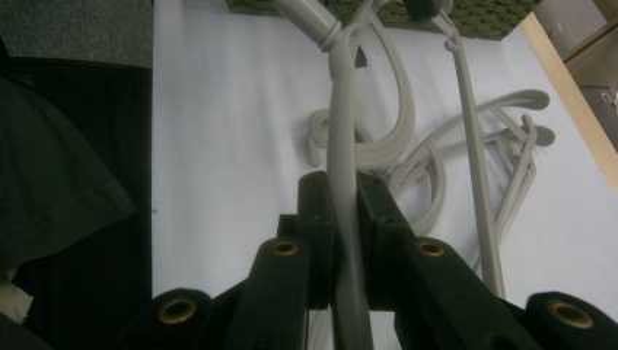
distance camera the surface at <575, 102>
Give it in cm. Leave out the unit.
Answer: 46.0
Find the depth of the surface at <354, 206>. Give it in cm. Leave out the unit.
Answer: 9.0
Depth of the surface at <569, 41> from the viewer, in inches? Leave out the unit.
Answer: 63.8
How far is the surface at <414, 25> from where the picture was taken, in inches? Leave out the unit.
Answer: 15.2
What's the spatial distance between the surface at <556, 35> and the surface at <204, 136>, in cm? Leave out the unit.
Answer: 221.7
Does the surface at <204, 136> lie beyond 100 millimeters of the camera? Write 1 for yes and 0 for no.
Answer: 1
